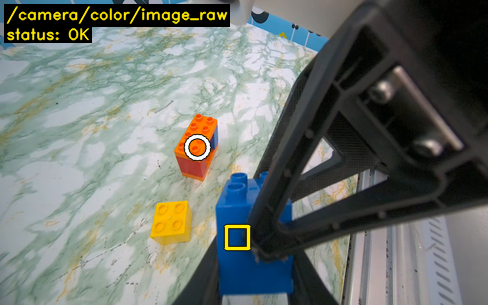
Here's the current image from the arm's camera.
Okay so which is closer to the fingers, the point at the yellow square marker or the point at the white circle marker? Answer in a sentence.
Of the point at the yellow square marker and the point at the white circle marker, the manipulator's fingertips sit nearer to the point at the yellow square marker.
